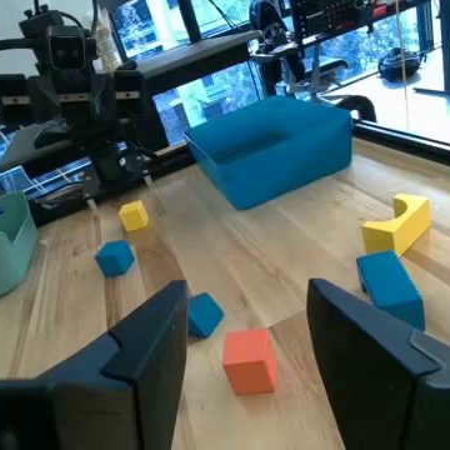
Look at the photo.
(1) Turn the image upside down: which of the small blue cube at (115, 256) or the orange cube at (249, 355) would now appear higher?
Solution: the orange cube
(2) Between the orange cube at (249, 355) and the small blue cube at (115, 256), which would max() with key set to pixel x return, the orange cube at (249, 355) or the small blue cube at (115, 256)?
Solution: the orange cube
(3) Which side of the small blue cube at (115, 256) would I tap, left or right as seen in the image, to move it closer to the orange cube at (249, 355)?
Solution: left
(4) If the orange cube at (249, 355) and the small blue cube at (115, 256) were lined up directly in front of the lens without changing how far each is from it, which would be at least partly hidden, the orange cube at (249, 355) or the small blue cube at (115, 256)?
Solution: the small blue cube
(5) A robot reported the small blue cube at (115, 256) as the more distant object compared with the orange cube at (249, 355). Was that report accurate?
Solution: yes
